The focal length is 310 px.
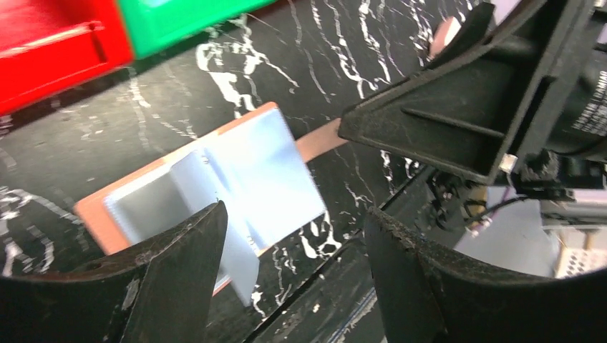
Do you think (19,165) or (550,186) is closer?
(19,165)

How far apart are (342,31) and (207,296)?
0.941 feet

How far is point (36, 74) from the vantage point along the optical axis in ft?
0.475

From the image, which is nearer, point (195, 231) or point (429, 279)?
point (429, 279)

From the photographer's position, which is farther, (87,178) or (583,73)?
(87,178)

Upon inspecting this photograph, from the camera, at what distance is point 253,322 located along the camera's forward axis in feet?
0.819

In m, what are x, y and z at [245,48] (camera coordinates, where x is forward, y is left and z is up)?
(0.250, 0.043, 0.102)

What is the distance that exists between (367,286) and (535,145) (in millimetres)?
227

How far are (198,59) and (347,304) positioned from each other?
0.868 ft

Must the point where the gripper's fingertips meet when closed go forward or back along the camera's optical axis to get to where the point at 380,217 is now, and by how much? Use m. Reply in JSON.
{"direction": "back", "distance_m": 0.024}

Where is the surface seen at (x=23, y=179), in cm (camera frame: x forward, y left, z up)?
(16.8, 15.2, -0.2)

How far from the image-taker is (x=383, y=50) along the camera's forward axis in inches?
13.86

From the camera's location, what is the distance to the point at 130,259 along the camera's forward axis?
0.081 m

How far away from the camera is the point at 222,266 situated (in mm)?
225

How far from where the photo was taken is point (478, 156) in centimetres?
16.0

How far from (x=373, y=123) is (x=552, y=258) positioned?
783 mm

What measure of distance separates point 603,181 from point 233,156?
37.8 centimetres

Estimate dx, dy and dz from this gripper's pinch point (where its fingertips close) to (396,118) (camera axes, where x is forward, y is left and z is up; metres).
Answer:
(0.014, -0.055, 0.047)

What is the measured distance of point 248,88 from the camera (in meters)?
0.251

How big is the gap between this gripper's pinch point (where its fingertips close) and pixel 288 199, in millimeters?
104

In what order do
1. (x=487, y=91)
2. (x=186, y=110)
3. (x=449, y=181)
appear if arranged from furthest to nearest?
(x=449, y=181) > (x=186, y=110) > (x=487, y=91)

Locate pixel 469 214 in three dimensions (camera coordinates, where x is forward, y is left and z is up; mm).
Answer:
(452, -252, -59)

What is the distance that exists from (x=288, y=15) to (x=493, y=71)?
18.8 cm

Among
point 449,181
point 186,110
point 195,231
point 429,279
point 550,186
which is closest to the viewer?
point 429,279

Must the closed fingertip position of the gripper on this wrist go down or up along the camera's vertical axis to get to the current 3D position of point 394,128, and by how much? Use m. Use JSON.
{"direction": "up", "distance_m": 0.042}

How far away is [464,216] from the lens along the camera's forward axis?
446 millimetres

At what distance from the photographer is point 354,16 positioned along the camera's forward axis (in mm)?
326
